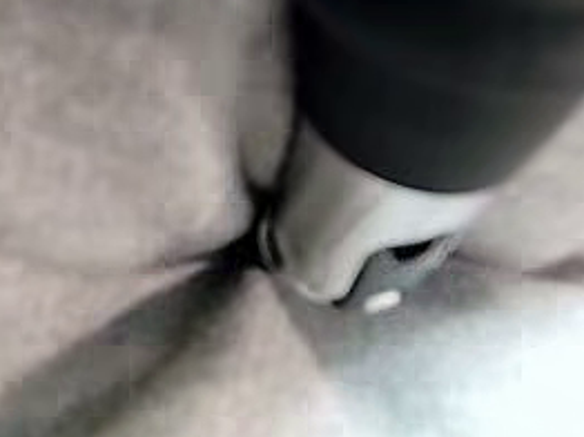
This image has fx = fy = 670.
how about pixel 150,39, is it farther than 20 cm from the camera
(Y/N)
N
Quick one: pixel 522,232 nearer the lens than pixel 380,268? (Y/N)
N
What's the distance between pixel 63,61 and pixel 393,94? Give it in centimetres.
~3.3 cm
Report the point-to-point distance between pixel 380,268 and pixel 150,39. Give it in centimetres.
~3.9 cm
